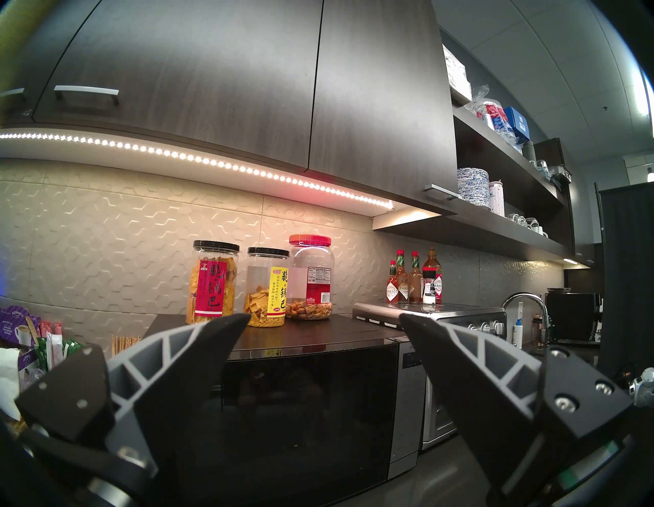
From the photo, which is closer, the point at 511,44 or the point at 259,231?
the point at 259,231

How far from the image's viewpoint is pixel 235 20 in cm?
38.0

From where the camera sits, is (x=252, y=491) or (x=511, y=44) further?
(x=511, y=44)

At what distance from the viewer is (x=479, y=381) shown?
2.68 inches

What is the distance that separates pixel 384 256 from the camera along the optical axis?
3.202 feet

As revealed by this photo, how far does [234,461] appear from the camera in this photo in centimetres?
29.3

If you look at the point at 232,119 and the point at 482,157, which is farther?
the point at 482,157

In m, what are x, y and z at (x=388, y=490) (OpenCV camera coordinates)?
(0.123, 0.466, 0.404)

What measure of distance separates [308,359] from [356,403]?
12.9 cm

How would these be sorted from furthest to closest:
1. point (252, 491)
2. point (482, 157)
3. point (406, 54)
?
point (482, 157)
point (406, 54)
point (252, 491)

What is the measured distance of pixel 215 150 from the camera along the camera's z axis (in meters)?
0.381

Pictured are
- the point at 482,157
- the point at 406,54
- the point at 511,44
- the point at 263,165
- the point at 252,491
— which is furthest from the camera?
the point at 511,44

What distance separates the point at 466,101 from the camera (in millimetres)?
794

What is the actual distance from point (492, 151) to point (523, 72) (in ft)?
5.146

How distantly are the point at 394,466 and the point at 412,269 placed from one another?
0.573 meters

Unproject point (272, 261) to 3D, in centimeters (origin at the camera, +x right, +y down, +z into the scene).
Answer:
(-11.7, 2.1, 54.4)

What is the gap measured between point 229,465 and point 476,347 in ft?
1.250

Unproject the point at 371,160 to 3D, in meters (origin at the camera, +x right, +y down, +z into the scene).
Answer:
(0.097, -0.192, 0.513)

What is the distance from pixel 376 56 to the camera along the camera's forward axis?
0.548 m

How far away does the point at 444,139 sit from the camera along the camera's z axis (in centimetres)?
65.2

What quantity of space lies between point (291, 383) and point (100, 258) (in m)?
0.563

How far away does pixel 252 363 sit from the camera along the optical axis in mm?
316

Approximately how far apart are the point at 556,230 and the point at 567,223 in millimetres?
93
